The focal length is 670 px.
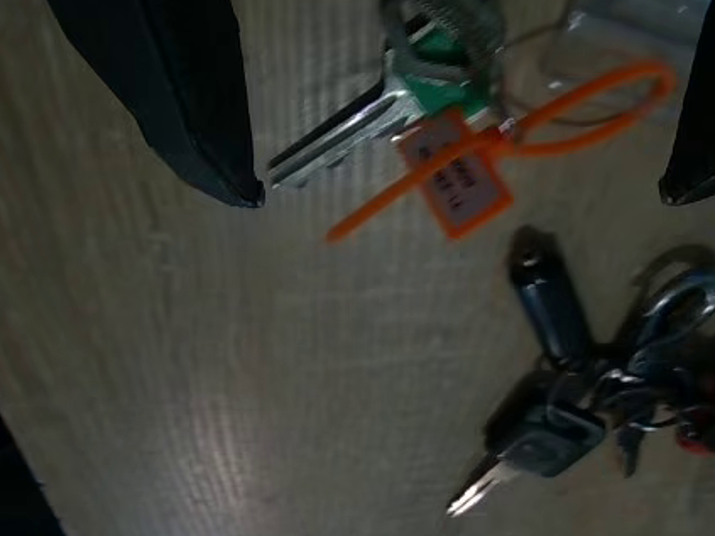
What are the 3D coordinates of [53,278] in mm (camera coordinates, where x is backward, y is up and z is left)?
(-167, -3, 73)

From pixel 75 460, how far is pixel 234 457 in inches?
1.88

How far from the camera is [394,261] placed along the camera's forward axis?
17.3 cm

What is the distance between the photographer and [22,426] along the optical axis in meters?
0.199

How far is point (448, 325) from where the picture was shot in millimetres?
190

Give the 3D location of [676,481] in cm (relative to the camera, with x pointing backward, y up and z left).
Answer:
(-26.0, -8.6, -12.9)

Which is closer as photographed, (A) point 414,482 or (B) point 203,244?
(B) point 203,244

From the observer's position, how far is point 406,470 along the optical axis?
233mm

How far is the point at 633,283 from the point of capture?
18.5 centimetres

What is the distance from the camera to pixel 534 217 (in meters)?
0.168

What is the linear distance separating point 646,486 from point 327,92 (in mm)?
210

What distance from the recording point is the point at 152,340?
18.3 cm

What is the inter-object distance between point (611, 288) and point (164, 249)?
0.120 meters

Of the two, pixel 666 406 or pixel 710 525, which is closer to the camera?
pixel 666 406

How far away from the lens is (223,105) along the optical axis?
0.092 metres

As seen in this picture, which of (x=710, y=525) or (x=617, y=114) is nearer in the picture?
(x=617, y=114)

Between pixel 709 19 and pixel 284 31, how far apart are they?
0.255ft

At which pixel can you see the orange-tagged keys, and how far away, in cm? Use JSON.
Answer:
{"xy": [430, 93], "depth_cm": 14.1}
